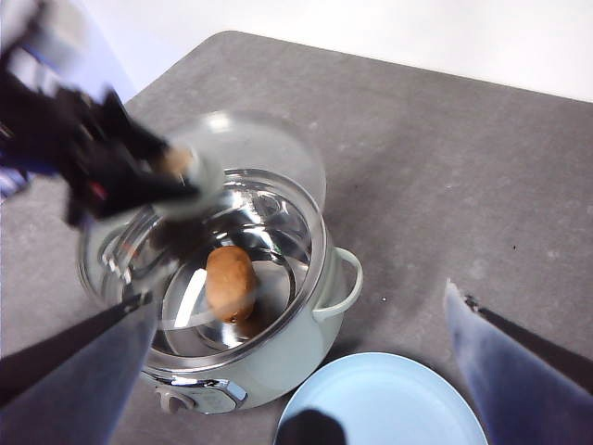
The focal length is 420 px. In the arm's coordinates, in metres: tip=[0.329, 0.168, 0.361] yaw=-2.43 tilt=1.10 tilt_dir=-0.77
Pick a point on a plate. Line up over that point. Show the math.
Plate: pixel (385, 399)
Where the gripper would land: below the picture
Error right in the picture ≈ 0.032 m
Error up in the picture ≈ 0.078 m
Picture right, in the arm's axes = (cos(yaw), sin(yaw)) = (cos(-2.43), sin(-2.43)) = (-0.757, -0.653)
Picture up, in the arm's axes = (-sin(yaw), cos(yaw)) = (0.653, -0.757)
Move = error right × picture right + error up × picture up = 0.032 × (-0.757, -0.653) + 0.078 × (0.653, -0.757) = (0.027, -0.080) m
Goal = tip + move = (0.329, 0.168) + (0.027, -0.080) = (0.356, 0.088) m
Distance to move = √(0.027² + (-0.080)²) = 0.084 m
Lined up to begin with (within 0.02 m)? 0.084 ≥ 0.02, so no
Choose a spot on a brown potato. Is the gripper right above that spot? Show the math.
Brown potato: pixel (232, 282)
Where the gripper would land: below the picture
Error right in the picture ≈ -0.112 m
Error up in the picture ≈ 0.168 m
Picture right, in the arm's axes = (cos(yaw), sin(yaw)) = (cos(-2.43), sin(-2.43)) = (-0.757, -0.653)
Picture up, in the arm's axes = (-sin(yaw), cos(yaw)) = (0.653, -0.757)
Move = error right × picture right + error up × picture up = -0.112 × (-0.757, -0.653) + 0.168 × (0.653, -0.757) = (0.194, -0.054) m
Goal = tip + move = (0.329, 0.168) + (0.194, -0.054) = (0.523, 0.114) m
Distance to move = √(0.194² + (-0.054)²) = 0.201 m
Lined up (within 0.02 m)? 0.201 ≥ 0.02, so no
